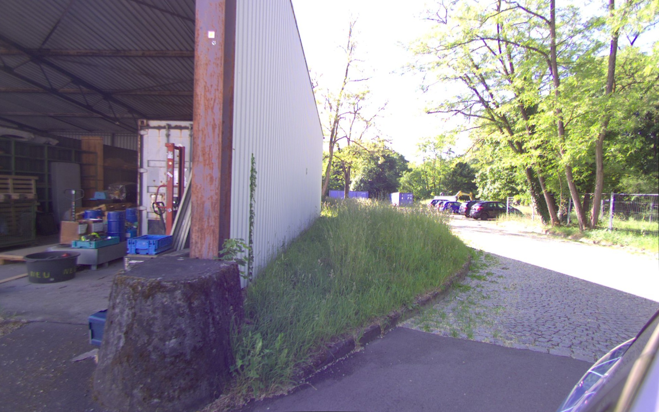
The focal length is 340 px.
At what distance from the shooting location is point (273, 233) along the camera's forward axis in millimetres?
6149

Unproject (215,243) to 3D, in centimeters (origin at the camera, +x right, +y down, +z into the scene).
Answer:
(-118, 43, 365)

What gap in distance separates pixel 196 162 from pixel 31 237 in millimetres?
7944

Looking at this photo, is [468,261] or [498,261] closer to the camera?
[468,261]

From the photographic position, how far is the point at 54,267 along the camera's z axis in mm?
4775

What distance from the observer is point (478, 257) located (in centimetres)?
937

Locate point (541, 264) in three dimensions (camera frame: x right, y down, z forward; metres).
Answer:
(5.27, 1.47, 8.32)

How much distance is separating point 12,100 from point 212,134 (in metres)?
16.4

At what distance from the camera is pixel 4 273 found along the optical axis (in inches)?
201

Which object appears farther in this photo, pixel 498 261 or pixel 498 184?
pixel 498 184

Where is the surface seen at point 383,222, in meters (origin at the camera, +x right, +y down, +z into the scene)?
(1.38, 0.46, 8.01)

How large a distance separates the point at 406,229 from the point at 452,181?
229ft

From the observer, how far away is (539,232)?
689 inches

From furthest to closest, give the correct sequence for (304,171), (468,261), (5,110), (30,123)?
1. (30,123)
2. (5,110)
3. (304,171)
4. (468,261)

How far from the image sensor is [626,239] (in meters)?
13.1

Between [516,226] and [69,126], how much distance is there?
2663 centimetres

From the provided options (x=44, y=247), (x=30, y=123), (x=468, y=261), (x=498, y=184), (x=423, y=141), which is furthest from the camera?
(x=423, y=141)

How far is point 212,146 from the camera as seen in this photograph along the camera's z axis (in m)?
3.44

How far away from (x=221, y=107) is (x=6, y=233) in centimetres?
852

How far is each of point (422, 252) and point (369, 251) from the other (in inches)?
40.7

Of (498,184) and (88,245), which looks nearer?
(88,245)

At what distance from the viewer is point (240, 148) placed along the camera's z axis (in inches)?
164

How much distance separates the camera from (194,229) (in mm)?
3471
